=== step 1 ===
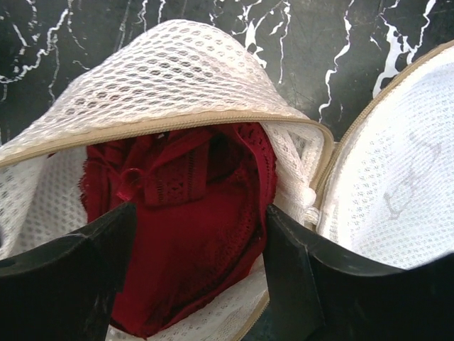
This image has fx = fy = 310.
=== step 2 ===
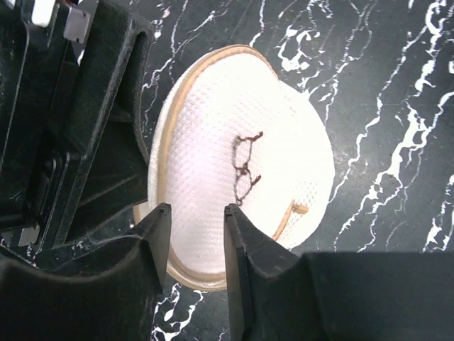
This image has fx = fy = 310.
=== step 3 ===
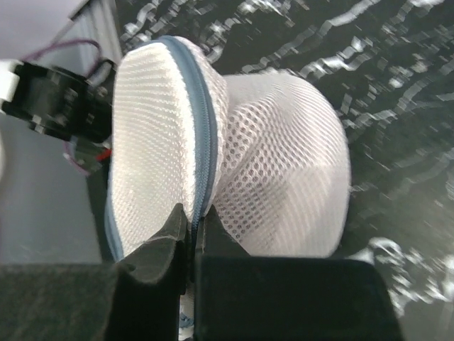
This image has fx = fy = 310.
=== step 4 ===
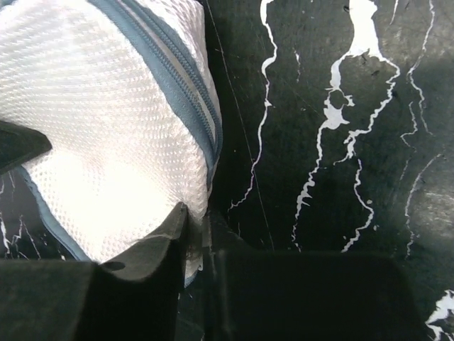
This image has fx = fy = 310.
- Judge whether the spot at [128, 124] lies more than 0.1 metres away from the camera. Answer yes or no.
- Yes.
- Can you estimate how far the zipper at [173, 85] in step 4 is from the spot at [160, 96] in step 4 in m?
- Around 0.009 metres.
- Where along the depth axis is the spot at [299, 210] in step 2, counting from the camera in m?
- Around 0.284 metres.
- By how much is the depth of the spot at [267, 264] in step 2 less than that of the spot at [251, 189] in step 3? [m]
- 0.076 metres.
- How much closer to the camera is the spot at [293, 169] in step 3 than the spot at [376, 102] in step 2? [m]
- 0.128 metres.
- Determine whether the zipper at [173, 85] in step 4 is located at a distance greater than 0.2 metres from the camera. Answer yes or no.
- No.
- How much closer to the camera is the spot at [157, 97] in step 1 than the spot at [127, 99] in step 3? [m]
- 0.086 metres.
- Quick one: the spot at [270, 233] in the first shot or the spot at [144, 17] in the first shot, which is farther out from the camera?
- The spot at [144, 17] in the first shot.
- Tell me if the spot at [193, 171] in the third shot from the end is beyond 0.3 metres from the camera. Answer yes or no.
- No.
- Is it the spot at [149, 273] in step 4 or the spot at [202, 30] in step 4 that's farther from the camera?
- The spot at [202, 30] in step 4.
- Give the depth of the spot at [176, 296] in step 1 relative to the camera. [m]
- Around 0.156 metres.
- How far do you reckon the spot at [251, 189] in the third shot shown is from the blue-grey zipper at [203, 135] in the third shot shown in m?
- Around 0.045 metres.
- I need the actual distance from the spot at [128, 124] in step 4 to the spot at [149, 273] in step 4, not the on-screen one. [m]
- Around 0.099 metres.
